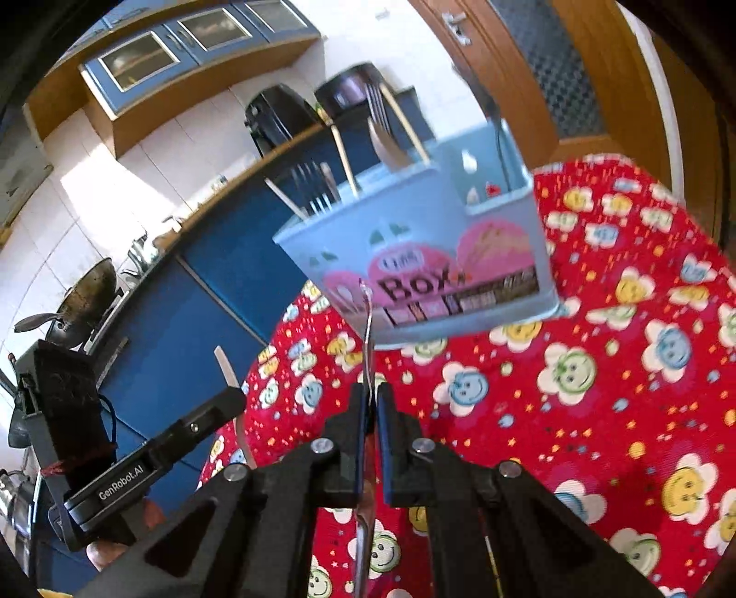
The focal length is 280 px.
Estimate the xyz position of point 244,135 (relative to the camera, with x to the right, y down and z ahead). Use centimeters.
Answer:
(-57.7, -85.0, 100.5)

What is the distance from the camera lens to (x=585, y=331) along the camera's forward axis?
0.467 feet

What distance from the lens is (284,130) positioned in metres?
0.81

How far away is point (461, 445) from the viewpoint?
6.10 inches

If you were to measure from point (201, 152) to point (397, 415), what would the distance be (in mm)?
1306

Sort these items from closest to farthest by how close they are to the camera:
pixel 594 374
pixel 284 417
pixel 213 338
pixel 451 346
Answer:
pixel 594 374 < pixel 451 346 < pixel 284 417 < pixel 213 338

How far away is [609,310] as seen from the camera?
13.9 centimetres

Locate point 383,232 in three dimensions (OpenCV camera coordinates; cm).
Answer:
(0.9, -5.5, 17.2)

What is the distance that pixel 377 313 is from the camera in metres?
0.23

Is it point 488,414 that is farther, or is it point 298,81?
point 298,81

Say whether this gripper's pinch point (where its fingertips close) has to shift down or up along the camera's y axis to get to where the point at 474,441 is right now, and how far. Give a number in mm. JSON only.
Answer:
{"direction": "down", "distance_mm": 38}

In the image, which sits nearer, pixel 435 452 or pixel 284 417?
pixel 435 452

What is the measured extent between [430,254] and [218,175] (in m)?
1.19

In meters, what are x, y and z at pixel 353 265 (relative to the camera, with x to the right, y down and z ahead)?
(-0.011, -0.039, 0.201)

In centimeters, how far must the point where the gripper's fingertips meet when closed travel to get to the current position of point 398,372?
9.1

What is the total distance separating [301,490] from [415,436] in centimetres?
4.1

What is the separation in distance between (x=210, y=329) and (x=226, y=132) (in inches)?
38.59

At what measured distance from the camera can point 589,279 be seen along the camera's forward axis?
0.18 m

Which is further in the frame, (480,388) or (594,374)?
(480,388)

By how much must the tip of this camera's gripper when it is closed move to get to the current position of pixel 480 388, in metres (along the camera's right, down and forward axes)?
(0.073, 0.009, 0.045)

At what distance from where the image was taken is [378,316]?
23.6cm

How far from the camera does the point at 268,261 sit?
0.66 m

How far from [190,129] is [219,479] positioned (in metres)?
1.37

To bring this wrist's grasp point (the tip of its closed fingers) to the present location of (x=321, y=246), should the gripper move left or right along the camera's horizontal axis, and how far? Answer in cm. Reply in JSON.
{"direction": "left", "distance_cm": 3.5}

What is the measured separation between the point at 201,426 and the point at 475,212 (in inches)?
7.96

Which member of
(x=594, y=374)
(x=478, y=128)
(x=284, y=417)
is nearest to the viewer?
(x=594, y=374)

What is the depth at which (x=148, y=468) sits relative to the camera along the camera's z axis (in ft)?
0.29
